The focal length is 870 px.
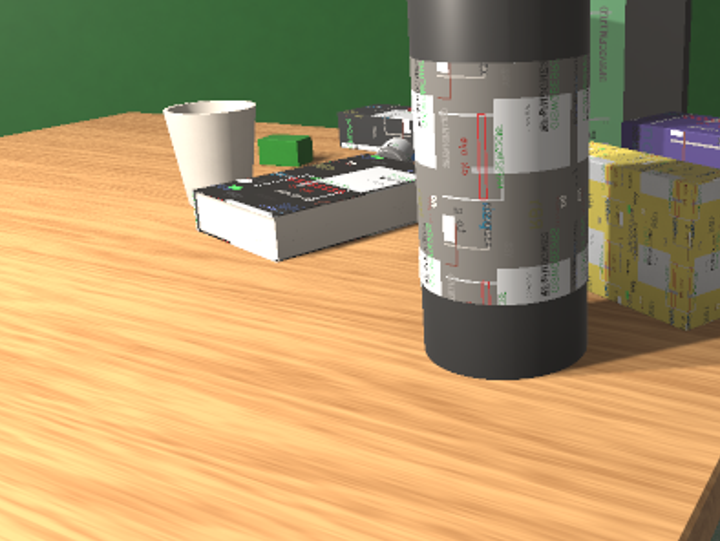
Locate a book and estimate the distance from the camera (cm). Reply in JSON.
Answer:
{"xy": [309, 205], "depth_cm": 63.4}

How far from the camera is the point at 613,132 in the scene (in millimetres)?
693

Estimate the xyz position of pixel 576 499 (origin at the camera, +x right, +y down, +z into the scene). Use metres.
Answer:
(0.083, 0.088, 0.328)

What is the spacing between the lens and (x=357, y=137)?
0.98 meters

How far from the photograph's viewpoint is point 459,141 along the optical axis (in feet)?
1.29

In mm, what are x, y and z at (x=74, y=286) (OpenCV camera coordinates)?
(-187, 9, 608)

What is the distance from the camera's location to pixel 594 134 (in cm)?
69.5

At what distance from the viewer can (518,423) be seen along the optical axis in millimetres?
386

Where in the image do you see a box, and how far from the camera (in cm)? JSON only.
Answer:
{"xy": [662, 234], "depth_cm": 45.9}

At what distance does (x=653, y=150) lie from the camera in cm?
61.5

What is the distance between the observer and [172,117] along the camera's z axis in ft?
2.46

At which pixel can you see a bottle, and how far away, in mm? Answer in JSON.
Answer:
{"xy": [499, 57], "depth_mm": 373}

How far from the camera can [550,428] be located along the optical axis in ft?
1.24

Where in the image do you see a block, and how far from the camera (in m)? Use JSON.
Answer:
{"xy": [285, 150], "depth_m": 0.914}
